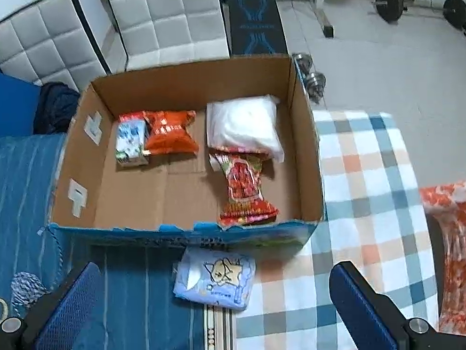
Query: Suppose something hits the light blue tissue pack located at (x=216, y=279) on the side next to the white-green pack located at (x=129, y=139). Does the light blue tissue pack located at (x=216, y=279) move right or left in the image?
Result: right
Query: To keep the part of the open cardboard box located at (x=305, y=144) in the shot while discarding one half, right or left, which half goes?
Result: left
